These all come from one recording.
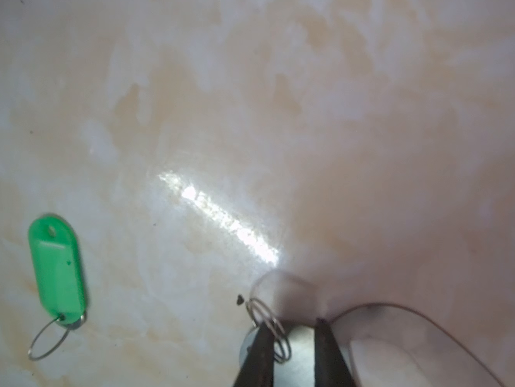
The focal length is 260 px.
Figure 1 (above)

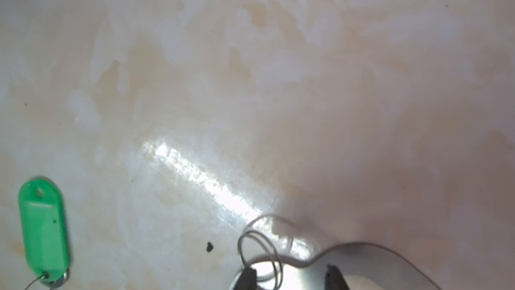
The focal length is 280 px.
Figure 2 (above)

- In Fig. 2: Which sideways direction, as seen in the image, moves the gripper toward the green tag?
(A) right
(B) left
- B
